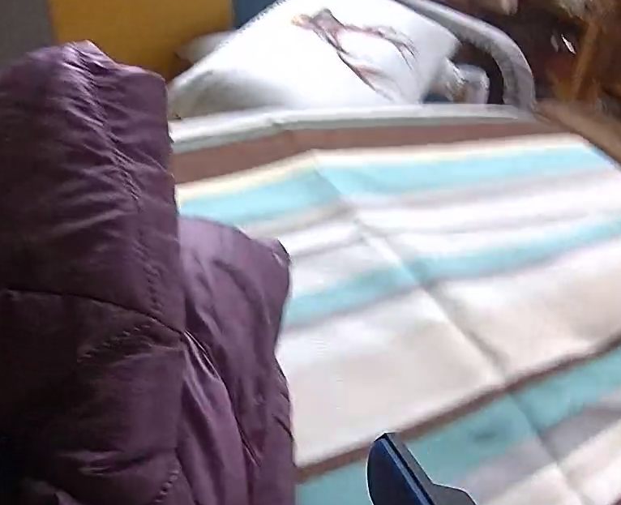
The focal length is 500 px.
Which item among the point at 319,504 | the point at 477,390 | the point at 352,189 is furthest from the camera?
the point at 352,189

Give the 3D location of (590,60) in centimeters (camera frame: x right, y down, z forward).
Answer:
(80.3, -53.7, 115.4)

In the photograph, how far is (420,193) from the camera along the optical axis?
354mm

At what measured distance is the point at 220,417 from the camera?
0.115 m

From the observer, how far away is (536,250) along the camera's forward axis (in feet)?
1.051

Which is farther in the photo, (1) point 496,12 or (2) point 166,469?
(1) point 496,12

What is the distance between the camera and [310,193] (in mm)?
337

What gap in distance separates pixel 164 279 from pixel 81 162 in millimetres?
32

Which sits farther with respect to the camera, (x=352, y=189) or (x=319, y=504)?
(x=352, y=189)

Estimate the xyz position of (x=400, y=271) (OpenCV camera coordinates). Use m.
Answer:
(0.052, 0.010, 0.285)

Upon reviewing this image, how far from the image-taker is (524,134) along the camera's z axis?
47.4 centimetres

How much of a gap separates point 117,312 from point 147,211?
0.081ft

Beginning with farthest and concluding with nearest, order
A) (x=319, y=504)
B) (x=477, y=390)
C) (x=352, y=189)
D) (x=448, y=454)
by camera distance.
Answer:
(x=352, y=189) → (x=477, y=390) → (x=448, y=454) → (x=319, y=504)

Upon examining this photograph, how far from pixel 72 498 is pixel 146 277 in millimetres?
49

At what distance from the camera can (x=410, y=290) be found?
274 mm

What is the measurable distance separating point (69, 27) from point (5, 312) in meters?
0.985

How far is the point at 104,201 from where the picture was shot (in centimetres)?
10.0

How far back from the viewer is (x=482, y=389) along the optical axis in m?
0.226

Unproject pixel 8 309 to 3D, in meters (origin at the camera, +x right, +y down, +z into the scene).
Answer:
(-0.063, 0.011, 0.090)

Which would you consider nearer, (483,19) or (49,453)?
(49,453)

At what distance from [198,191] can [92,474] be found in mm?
264

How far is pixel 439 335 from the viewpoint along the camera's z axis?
0.251 m
